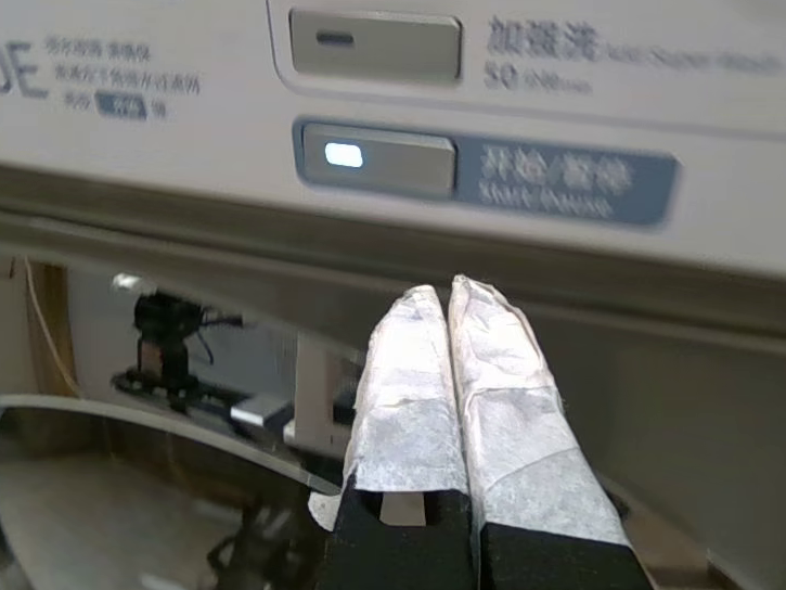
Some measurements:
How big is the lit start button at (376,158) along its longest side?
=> Roughly 3 cm
